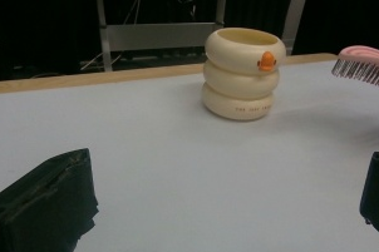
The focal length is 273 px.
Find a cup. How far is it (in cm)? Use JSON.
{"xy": [245, 74], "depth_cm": 32.7}
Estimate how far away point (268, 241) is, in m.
0.219
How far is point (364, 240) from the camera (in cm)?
22.8
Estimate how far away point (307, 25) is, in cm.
146.6
